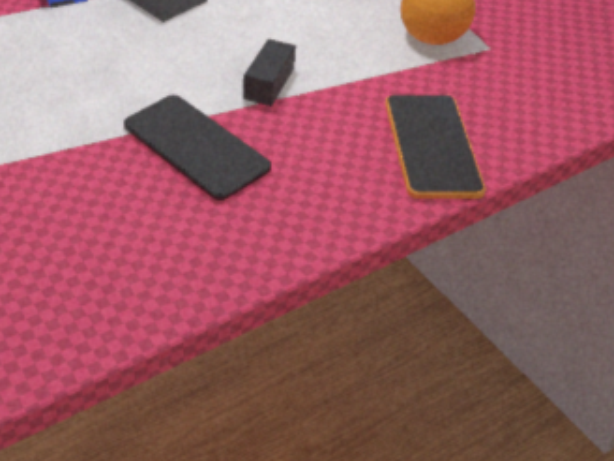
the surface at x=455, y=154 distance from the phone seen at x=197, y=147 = 23.7 cm.
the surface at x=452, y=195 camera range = 86.8 cm.
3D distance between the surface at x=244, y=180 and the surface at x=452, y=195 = 18.3 cm.
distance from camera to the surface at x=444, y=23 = 99.2 cm.
